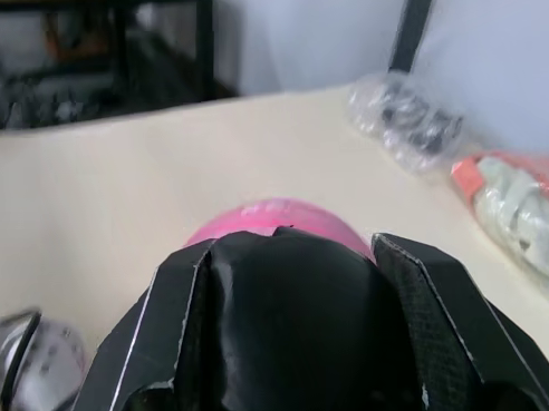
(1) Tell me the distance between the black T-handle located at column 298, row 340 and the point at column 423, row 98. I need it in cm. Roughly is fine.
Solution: about 75cm
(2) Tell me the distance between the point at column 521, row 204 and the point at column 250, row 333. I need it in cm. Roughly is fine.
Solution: about 57cm
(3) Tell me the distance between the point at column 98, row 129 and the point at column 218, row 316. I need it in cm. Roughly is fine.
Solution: about 74cm
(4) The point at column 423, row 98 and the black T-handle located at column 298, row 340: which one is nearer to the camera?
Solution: the black T-handle located at column 298, row 340
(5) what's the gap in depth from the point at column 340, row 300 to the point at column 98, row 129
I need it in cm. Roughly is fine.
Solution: about 66cm
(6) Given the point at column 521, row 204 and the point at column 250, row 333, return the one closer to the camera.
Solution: the point at column 250, row 333
